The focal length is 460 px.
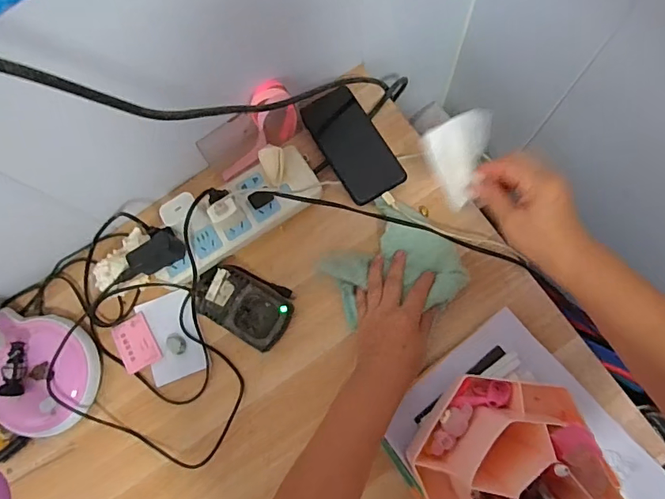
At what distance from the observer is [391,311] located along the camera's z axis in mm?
503

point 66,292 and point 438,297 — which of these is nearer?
point 438,297

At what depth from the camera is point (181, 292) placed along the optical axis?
57.3 centimetres

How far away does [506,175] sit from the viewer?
17.11 inches

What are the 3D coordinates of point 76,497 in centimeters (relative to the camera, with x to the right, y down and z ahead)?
(-30.9, 30.0, 54.3)

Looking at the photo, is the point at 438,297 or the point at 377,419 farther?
the point at 438,297

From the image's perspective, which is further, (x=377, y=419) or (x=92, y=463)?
(x=92, y=463)

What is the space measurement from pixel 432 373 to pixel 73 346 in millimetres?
430

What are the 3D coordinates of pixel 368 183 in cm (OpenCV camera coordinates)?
(4.6, -8.3, 57.5)

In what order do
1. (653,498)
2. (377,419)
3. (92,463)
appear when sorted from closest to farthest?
1. (377,419)
2. (653,498)
3. (92,463)

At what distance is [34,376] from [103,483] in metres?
0.153

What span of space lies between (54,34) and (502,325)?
20.16 inches

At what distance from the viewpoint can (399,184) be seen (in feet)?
1.896

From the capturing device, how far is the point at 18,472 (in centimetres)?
54.8

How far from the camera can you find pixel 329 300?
1.889 feet

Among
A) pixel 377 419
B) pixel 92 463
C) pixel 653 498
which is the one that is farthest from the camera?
pixel 92 463

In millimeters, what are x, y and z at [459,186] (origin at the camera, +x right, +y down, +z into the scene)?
(126, -62, 455)

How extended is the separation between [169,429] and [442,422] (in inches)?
12.76

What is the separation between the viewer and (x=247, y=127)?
58.6 centimetres

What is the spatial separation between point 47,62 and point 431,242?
0.419 metres

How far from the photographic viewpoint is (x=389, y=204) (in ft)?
1.837

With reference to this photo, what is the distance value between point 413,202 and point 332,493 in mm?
350

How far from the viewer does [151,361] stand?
0.564m
